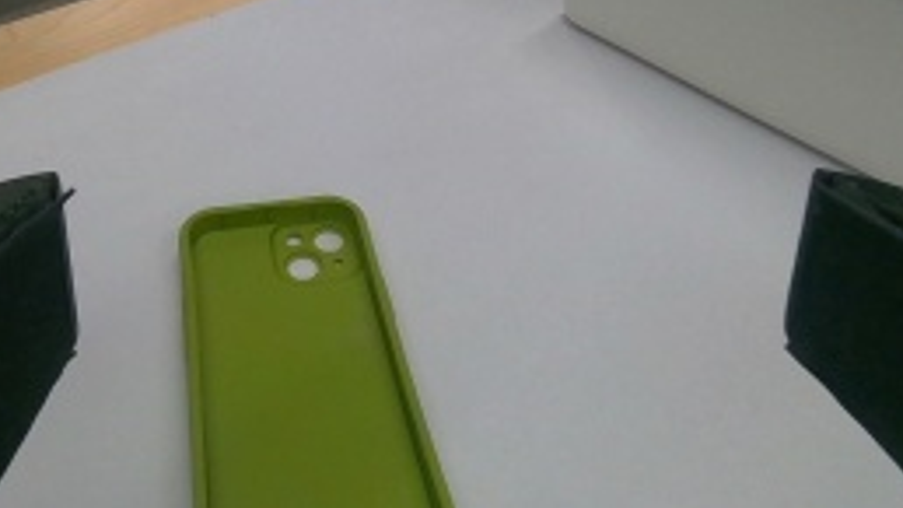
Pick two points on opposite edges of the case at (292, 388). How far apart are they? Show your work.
Physical size ≈ 7.4 cm
Edge pixels: (190, 395), (410, 382)
Apparent size = √((410 - 190)² + (395 - 382)²) = 220 px
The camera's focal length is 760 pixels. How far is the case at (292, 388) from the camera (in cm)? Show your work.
Distance from the camera = focal length · physical size / apparent size = 760 · 7.4 / 220 = 25.6 cm
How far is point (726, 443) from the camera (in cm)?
25.7
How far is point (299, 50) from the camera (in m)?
0.431
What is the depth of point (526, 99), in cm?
40.6
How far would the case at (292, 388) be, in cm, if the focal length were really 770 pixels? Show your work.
Distance from the camera = focal length · physical size / apparent size = 770 · 7.4 / 220 = 25.9 cm
